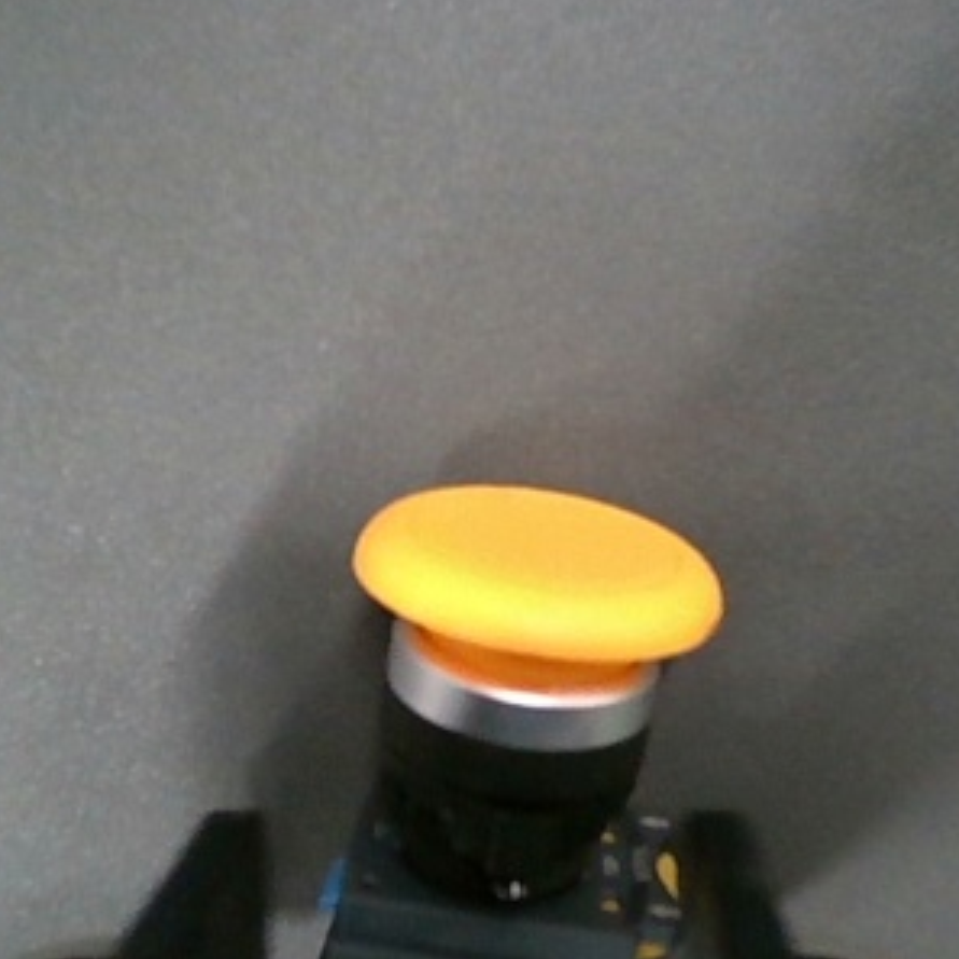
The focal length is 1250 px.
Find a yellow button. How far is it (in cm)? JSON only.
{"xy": [505, 573], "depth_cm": 12.8}
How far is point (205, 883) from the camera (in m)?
0.14
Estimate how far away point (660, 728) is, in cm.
15.6
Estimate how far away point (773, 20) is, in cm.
14.2
